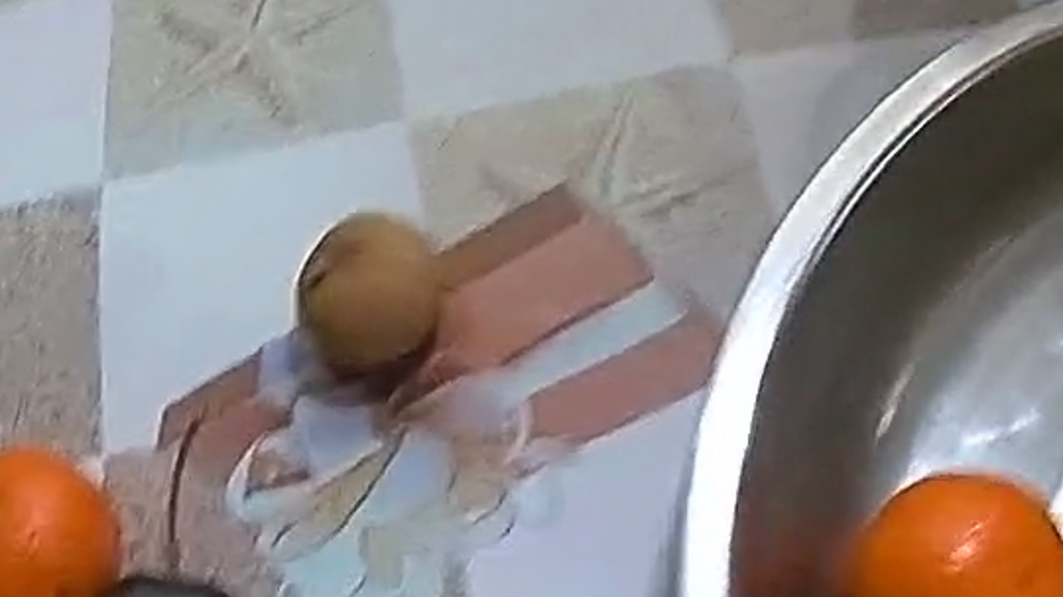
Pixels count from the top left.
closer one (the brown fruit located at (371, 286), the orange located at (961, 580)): the orange
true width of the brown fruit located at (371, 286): 2.4 cm
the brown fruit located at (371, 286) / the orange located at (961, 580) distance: 10.5 cm
